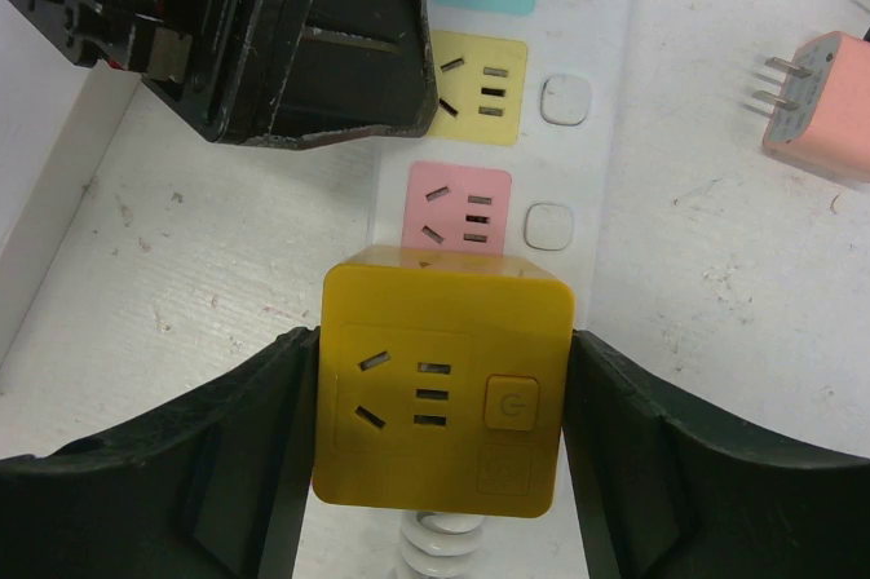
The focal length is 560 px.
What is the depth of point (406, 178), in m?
0.184
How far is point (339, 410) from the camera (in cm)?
13.0
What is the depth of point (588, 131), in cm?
18.6
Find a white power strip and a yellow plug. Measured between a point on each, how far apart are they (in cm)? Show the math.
White power strip: pixel (573, 30), depth: about 18.2 cm
Yellow plug: pixel (444, 323), depth: about 12.9 cm
Offset across the image: about 9.9 cm
Depth offset = 18.2 - 12.9 = 5.3 cm
Total distance = sqrt(offset across the image^2 + depth offset^2) = sqrt(9.9^2 + 5.3^2) = 11.2 cm
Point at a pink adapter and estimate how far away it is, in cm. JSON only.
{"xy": [855, 104], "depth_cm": 19.2}
